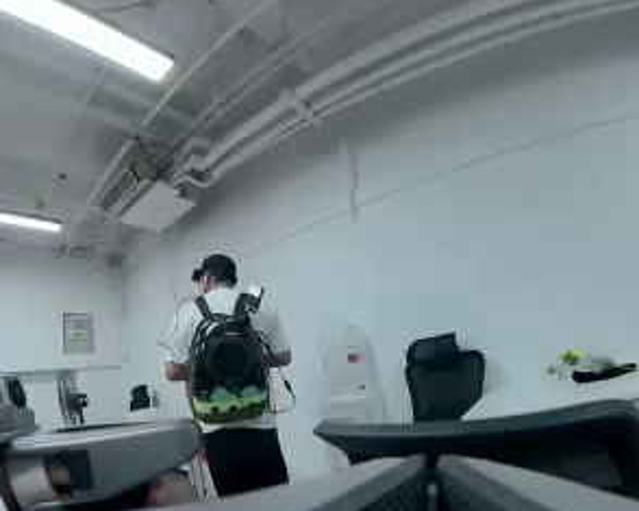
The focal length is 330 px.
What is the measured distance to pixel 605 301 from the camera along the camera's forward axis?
1190 mm

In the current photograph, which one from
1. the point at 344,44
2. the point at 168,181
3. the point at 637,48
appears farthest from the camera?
the point at 168,181

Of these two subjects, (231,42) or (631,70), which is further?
(231,42)

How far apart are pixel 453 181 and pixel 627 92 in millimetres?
1190

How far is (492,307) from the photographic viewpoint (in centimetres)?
157.9

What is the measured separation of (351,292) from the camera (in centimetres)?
220.6

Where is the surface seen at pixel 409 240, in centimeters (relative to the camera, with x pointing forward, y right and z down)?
(197.8, 54.6, -10.1)

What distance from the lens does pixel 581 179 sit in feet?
4.442

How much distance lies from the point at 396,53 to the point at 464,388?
194.2 centimetres

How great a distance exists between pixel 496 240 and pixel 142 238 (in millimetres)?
4439

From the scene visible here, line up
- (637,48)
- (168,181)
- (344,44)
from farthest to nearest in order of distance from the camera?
(168,181), (344,44), (637,48)

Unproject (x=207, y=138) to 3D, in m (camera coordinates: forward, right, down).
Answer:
(2.986, -1.020, -1.029)

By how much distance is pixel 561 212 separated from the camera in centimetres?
140.1

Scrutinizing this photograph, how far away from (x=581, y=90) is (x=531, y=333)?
148.7cm

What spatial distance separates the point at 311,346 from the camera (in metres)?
2.365

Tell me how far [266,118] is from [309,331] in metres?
1.490

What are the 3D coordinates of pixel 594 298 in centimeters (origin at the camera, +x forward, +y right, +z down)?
(122.8, 134.5, 19.6)

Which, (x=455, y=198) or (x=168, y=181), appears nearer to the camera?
(x=455, y=198)

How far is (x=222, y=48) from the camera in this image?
261.3 centimetres

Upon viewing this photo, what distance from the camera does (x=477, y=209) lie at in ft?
5.653

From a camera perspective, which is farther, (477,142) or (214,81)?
(214,81)

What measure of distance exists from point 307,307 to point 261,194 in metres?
1.144

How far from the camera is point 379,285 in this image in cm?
207.0
